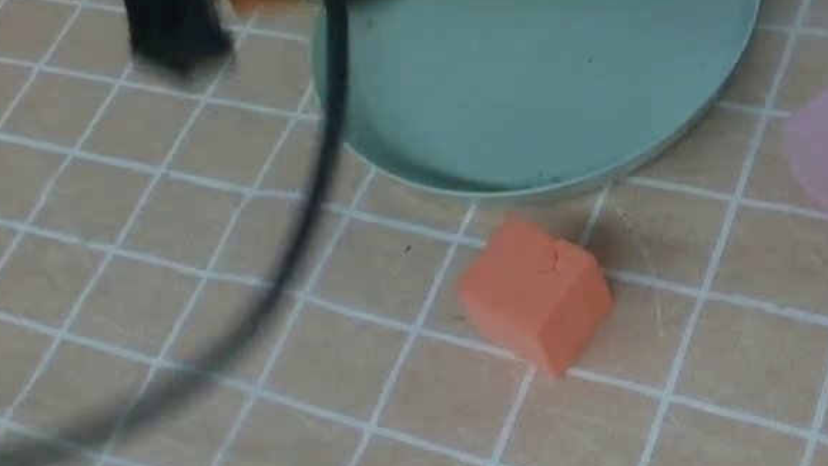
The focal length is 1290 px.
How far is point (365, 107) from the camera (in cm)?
53.6
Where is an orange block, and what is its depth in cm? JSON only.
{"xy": [532, 287], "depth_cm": 42.9}
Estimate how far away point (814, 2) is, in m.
0.506
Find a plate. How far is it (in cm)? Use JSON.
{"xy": [537, 66], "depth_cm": 52.3}
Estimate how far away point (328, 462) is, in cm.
45.2
